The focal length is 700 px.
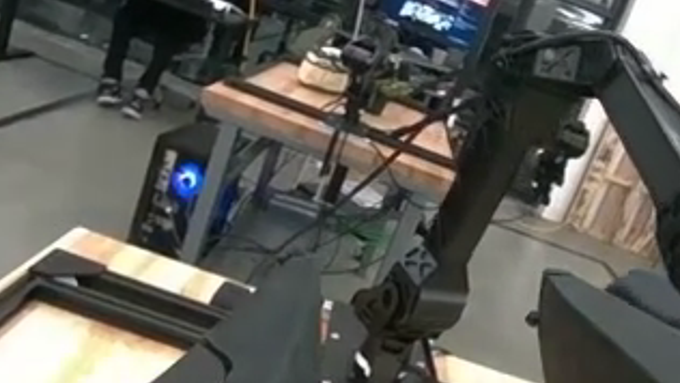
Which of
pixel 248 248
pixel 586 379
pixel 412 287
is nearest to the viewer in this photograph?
pixel 586 379

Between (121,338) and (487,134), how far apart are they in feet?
1.360

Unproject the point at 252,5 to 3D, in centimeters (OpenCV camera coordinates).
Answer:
(-53.0, -115.2, 434.5)

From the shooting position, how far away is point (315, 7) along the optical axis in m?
4.396

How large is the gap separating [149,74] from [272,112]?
2581 mm

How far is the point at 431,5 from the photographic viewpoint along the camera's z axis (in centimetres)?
333.6

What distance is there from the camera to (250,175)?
10.381 feet

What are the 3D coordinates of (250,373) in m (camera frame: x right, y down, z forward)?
(-0.009, 0.018, 0.071)

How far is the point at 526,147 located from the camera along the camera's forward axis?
622 millimetres

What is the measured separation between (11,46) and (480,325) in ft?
11.466

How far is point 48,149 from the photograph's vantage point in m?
3.406

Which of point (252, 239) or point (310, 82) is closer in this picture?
point (310, 82)

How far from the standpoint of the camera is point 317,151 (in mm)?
1934

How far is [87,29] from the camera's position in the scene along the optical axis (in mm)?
4576

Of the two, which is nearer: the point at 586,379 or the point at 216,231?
the point at 586,379

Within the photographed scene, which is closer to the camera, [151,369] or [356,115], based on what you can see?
[151,369]

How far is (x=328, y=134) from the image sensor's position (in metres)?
1.924

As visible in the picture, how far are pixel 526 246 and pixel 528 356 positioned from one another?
1.582 metres

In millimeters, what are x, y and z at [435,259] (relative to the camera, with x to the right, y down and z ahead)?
(95, 66, 683)

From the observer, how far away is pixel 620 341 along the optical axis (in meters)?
0.076

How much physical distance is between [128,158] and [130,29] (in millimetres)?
1034

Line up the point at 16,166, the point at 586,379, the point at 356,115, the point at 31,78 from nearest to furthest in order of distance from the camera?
the point at 586,379
the point at 356,115
the point at 16,166
the point at 31,78

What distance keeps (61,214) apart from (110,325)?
7.494 ft
